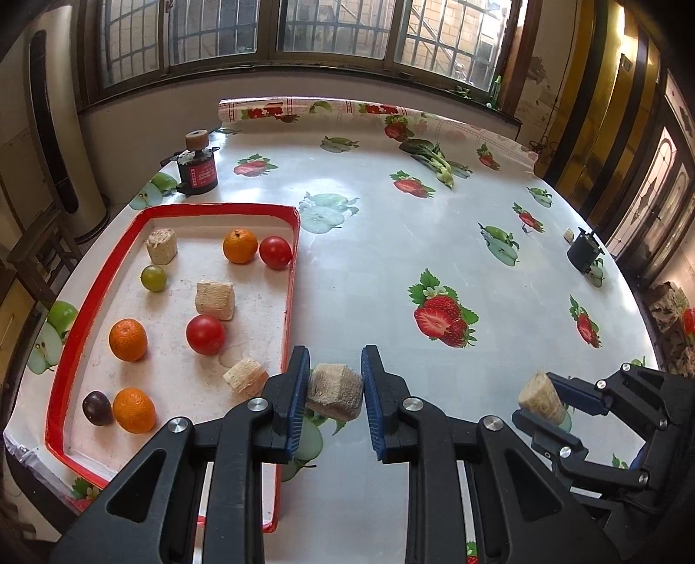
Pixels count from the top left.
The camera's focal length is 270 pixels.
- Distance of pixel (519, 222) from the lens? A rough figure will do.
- Around 40 centimeters.
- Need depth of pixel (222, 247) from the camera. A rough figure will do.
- 27 centimeters or so.
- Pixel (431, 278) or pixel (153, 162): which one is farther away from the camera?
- Pixel (153, 162), by depth.
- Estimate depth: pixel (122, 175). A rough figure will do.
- It's 133 centimeters away.
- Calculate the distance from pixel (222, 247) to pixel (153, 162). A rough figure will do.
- The distance is about 164 centimeters.
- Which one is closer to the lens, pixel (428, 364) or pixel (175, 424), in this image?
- Closer: pixel (175, 424)
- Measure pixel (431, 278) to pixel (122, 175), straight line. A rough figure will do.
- Straight line: 205 centimeters.
